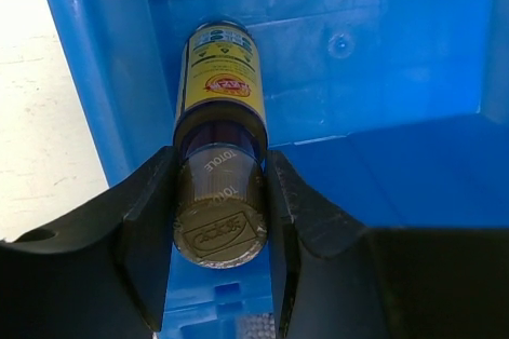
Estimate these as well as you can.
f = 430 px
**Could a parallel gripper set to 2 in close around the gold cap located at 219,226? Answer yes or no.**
Yes.

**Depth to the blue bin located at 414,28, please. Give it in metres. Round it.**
That's 0.26 m.

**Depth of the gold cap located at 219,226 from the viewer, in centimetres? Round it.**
12 cm from the camera.

